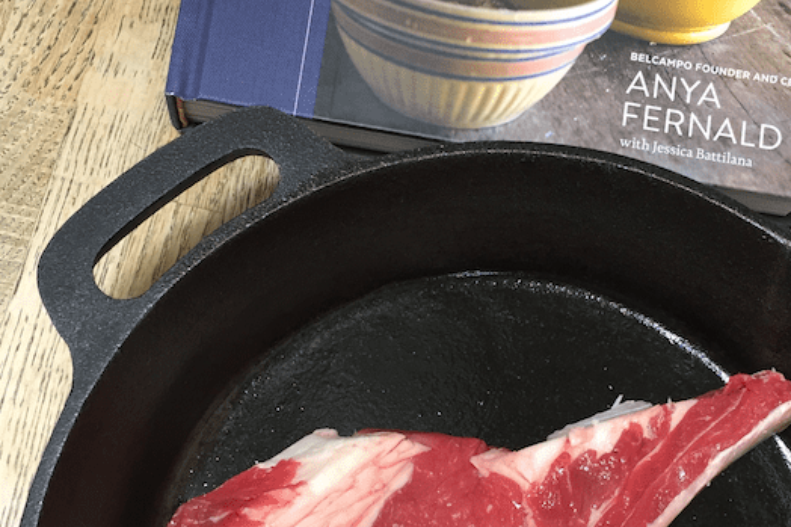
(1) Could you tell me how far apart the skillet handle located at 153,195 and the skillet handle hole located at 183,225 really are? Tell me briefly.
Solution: ~6.3 cm
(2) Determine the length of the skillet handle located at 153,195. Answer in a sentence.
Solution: It comes to about 9.6 cm.
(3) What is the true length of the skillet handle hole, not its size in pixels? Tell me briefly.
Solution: 7.5 cm, roughly.
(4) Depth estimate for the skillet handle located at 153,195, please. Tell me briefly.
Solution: 38.5 cm or so.
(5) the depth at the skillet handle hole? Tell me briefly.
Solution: Maybe 44.7 cm.
